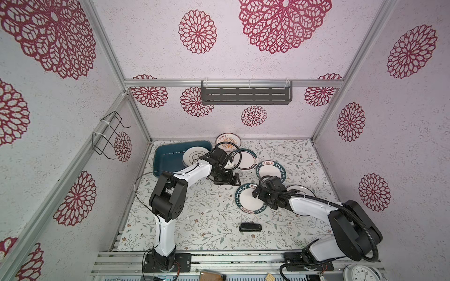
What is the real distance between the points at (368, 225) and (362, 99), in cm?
67.4
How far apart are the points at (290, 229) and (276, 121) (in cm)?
68.5
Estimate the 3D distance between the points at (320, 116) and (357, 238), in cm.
90.4
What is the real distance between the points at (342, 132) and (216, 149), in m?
0.756
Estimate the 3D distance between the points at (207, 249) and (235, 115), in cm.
79.7
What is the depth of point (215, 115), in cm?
114.3
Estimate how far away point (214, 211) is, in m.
0.910
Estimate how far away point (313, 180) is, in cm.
102.8
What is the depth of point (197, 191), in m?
0.979
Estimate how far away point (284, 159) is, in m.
1.135
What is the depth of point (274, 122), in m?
1.200
